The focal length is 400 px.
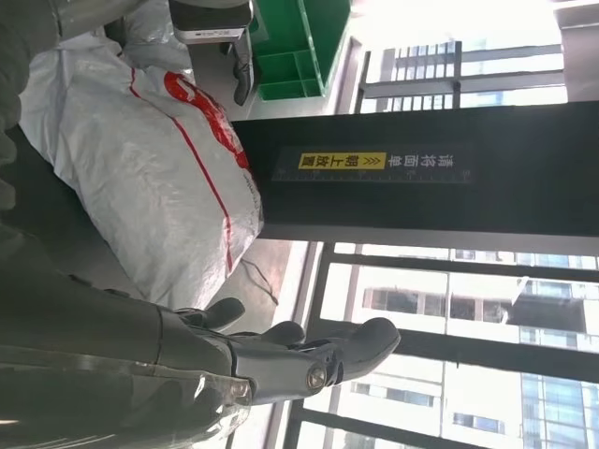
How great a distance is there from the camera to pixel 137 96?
0.304m

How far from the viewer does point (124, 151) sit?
0.287 metres

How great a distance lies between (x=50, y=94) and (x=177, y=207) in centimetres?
11.7

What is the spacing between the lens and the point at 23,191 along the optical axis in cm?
26.9

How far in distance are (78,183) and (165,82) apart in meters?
0.108

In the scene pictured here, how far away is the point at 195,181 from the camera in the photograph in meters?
0.318

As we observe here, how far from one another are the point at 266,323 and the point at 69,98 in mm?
551

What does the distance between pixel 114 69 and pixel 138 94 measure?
0.023 meters

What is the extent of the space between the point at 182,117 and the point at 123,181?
7.1 cm

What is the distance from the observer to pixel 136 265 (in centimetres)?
30.6

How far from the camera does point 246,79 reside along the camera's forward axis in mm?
554

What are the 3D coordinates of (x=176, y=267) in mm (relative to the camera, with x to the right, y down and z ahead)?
(-95, 34, 309)

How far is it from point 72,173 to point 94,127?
39 millimetres

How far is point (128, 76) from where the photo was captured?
0.301 meters

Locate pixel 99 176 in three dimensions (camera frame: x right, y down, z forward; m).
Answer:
(-0.145, -0.035, 0.288)

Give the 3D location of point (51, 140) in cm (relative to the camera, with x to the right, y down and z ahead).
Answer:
(-17.7, -6.0, 28.2)

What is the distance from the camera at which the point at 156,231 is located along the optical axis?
30.0 cm

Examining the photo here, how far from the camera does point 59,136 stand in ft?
0.916
